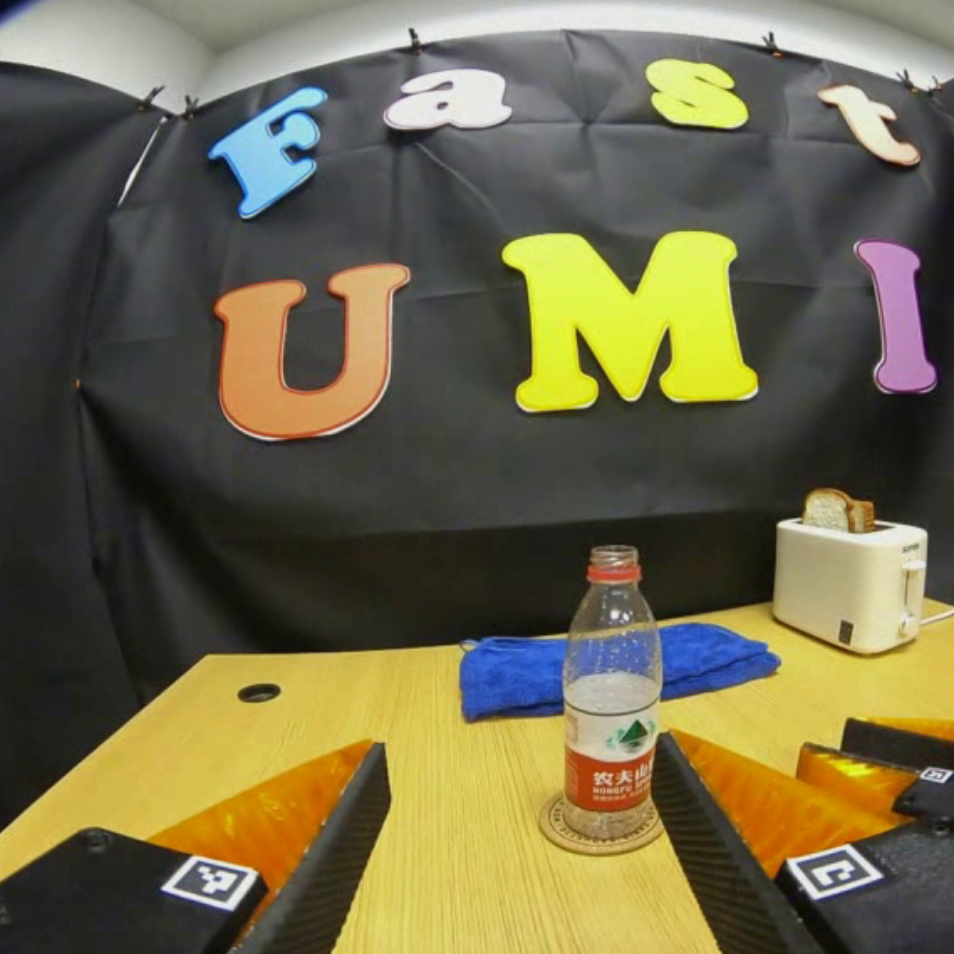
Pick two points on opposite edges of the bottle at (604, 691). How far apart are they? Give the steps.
Physical size ≈ 4.9 cm
Endpoints: (563, 691), (659, 693)
Size in pixels = √((659 - 563)² + (693 - 691)²) = 96 px
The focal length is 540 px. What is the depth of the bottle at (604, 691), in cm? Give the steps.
Distance from the camera = focal length · physical size / size in pixels = 540 · 4.9 / 96 = 27.6 cm
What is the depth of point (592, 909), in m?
0.206
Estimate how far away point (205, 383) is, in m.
0.630
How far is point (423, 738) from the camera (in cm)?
41.2
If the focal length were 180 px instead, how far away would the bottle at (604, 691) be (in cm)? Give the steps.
Distance from the camera = focal length · physical size / size in pixels = 180 · 4.9 / 96 = 9.2 cm
